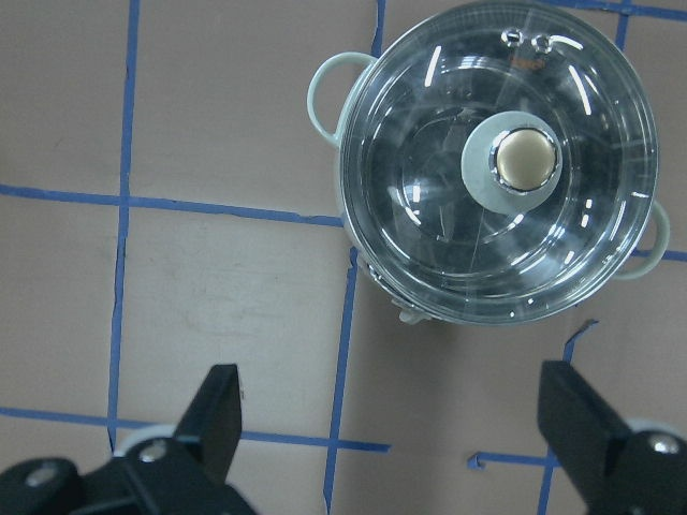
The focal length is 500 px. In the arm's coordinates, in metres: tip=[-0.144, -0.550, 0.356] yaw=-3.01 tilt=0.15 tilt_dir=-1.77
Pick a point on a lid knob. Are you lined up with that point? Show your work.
Lid knob: at (526, 155)
Spot straight below the gripper: (355, 271)
Error right in the picture ≈ 0.103 m
Error up in the picture ≈ 0.090 m
Picture right, in the arm's axes = (cos(yaw), sin(yaw)) = (cos(-3.01), sin(-3.01)) = (-0.991, -0.131)
Picture up, in the arm's axes = (-sin(yaw), cos(yaw)) = (0.131, -0.991)
Move = error right * picture right + error up * picture up = 0.103 * (-0.991, -0.131) + 0.090 * (0.131, -0.991) = (-0.090, -0.103) m
Goal = tip + move = (-0.144, -0.550) + (-0.090, -0.103) = (-0.234, -0.653) m
Length of the move = sqrt((-0.090)^2 + (-0.103)^2) = 0.137 m
Lined up (within 0.02 m)? 0.137 >= 0.02, so no
